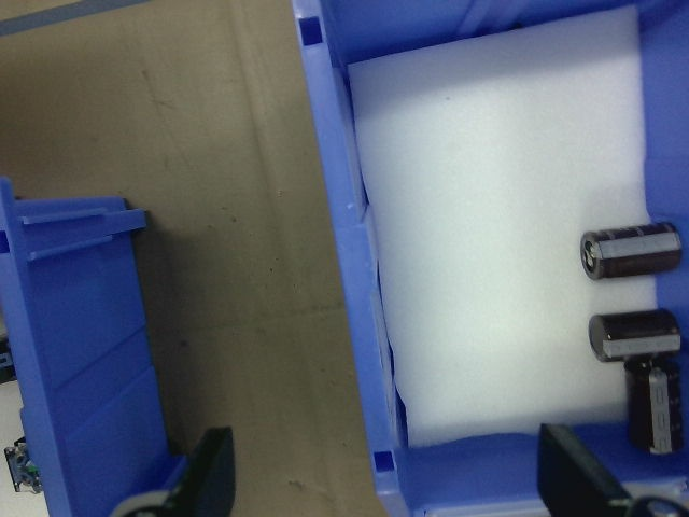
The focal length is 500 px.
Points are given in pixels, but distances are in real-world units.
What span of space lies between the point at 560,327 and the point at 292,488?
224mm

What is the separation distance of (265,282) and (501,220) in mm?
164

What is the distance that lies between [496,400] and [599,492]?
0.243 m

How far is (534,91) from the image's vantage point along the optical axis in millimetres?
309

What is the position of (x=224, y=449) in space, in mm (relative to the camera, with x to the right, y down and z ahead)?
(-34, 52, 135)

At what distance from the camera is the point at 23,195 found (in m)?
0.348

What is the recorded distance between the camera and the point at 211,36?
1.055 feet

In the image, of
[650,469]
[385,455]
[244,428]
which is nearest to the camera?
[385,455]

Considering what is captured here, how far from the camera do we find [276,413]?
0.360m

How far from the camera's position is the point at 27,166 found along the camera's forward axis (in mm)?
344

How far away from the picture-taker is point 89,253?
0.931 ft

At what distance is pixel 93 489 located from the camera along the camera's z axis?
0.843 feet

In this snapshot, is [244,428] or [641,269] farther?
[244,428]

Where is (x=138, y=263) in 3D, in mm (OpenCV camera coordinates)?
(-147, 4, 348)

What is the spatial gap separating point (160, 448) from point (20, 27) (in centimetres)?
30.2

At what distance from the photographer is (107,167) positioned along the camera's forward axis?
34.1 cm

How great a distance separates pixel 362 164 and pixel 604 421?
240 millimetres

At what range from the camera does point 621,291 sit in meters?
0.324

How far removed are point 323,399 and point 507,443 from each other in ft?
0.424

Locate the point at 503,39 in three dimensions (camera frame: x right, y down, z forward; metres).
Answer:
(0.095, -0.134, 0.305)

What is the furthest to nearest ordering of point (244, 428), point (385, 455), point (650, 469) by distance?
1. point (244, 428)
2. point (650, 469)
3. point (385, 455)

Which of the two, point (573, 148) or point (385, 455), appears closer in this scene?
point (385, 455)

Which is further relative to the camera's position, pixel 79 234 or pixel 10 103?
pixel 10 103
